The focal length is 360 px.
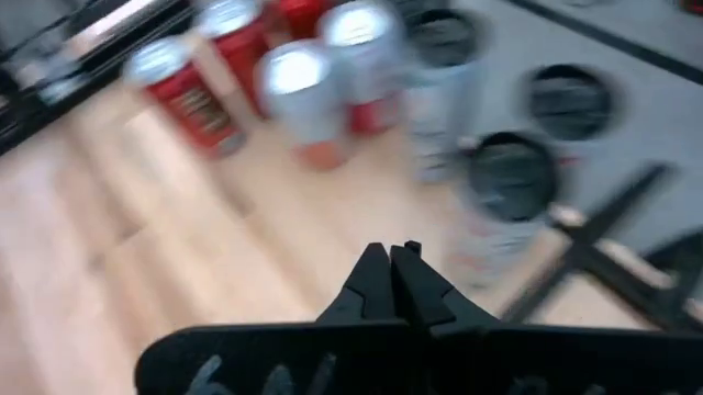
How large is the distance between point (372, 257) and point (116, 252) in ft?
1.510

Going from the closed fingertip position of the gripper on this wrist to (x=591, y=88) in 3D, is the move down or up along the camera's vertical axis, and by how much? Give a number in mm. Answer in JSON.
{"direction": "up", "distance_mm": 81}

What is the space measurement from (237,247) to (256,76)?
19.3 centimetres

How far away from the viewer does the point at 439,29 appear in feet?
0.764

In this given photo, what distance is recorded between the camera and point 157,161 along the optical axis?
489mm

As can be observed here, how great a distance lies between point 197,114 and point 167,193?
17.0 cm

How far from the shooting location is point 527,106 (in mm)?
192

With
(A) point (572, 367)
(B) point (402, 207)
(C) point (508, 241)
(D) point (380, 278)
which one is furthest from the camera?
(B) point (402, 207)

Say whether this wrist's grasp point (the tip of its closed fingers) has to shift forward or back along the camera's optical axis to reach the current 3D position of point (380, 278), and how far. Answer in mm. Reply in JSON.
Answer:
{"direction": "back", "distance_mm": 30}

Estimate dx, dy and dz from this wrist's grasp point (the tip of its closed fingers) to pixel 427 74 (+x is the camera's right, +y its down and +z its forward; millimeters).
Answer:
(35, -100, 118)

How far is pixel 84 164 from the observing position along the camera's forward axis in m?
0.510

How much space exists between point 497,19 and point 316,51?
5.561 ft

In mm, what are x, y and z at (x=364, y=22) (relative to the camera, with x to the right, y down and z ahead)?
(6, -151, 298)

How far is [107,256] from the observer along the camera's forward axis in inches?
17.16

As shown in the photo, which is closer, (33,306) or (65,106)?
(33,306)

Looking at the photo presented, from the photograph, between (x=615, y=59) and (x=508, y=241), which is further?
(x=615, y=59)

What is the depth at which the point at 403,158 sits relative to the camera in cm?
37.3

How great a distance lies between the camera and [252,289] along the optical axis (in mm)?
387

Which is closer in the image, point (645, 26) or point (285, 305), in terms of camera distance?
point (285, 305)

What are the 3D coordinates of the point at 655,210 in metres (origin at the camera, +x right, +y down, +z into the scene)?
(0.978, 0.031, 1.145)

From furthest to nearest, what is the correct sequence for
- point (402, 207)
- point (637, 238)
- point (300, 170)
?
point (637, 238) > point (300, 170) > point (402, 207)

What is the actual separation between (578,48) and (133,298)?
71.05 inches

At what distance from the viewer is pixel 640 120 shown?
1.300 meters

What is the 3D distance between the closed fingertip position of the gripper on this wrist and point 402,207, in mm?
243

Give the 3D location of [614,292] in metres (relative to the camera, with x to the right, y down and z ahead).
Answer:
(0.230, 0.082, 0.312)

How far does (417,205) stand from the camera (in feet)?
1.139

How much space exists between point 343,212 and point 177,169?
10.40 inches
